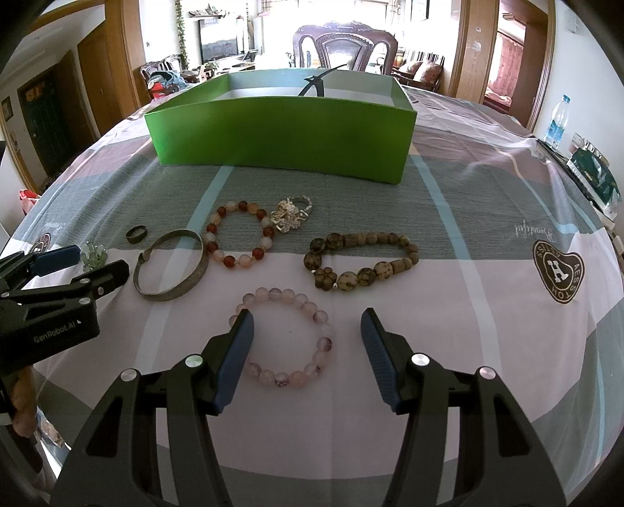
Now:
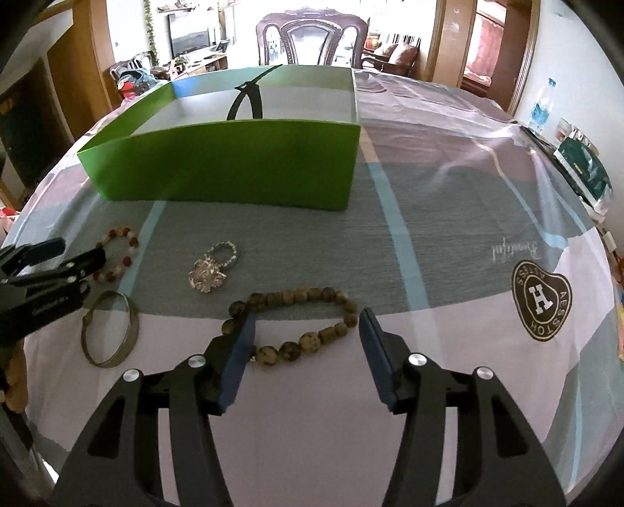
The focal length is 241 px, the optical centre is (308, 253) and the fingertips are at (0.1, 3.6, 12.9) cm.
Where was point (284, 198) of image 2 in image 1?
[348, 169]
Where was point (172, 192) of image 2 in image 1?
[239, 159]
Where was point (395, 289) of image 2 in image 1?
[443, 243]
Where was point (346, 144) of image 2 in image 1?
[404, 126]
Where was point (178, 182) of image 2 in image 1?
[245, 150]
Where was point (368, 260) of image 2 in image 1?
[420, 220]
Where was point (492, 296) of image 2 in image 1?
[518, 260]
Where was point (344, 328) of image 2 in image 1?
[409, 263]
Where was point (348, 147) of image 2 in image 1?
[405, 129]
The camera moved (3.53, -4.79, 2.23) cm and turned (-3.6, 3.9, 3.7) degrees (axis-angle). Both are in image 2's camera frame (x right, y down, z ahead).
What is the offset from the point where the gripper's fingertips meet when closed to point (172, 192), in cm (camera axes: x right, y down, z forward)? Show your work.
In image 1: (239, 159)
Lens distortion: significant, but it mostly cancels in the depth
Without the rotation = (239, 159) rotated by (3.6, -3.9, -3.7) degrees = (212, 144)
Disparity in y = 144 − 192 = -48 px
Pixels from centre = 144 − 253 = -109 px
Depth = (focal length × move down − pixels from centre × move ahead) ÷ disparity = (241 × (-4.79) − (-109) × 2.23) ÷ (-48) = (-1154.39 − (-243.07)) ÷ (-48) = -911.32 ÷ (-48) = 19.0 cm
Right of the camera ≈ -12.5 cm
Down from the camera ≈ -5.6 cm
From the fingertips = (right, down, depth) − fingertips = (-12.5, -5.6, 19.0) − (0.1, 3.6, 12.9) = (-12.6, -9.2, 6.1) cm
If I closed now, would that point be between the fingertips? no
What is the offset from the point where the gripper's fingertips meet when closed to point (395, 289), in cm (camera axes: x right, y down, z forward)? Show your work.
In image 1: (443, 243)
Lens distortion: significant, but it mostly cancels in the depth
Without the rotation = (443, 243) rotated by (3.6, -3.9, -3.7) degrees = (422, 220)
Disparity in y = 220 − 289 = -69 px
Pixels from centre = 220 − 253 = -33 px
Depth = (focal length × move down − pixels from centre × move ahead) ÷ disparity = (241 × (-4.79) − (-33) × 2.23) ÷ (-69) = (-1154.39 − (-73.59)) ÷ (-69) = -1080.8 ÷ (-69) = 15.7 cm
Right of the camera ≈ 6.0 cm
Down from the camera ≈ 2.4 cm
From the fingertips = (right, down, depth) − fingertips = (6.0, 2.4, 15.7) − (0.1, 3.6, 12.9) = (5.9, -1.2, 2.8) cm
If I closed now, would that point be between the fingertips? no
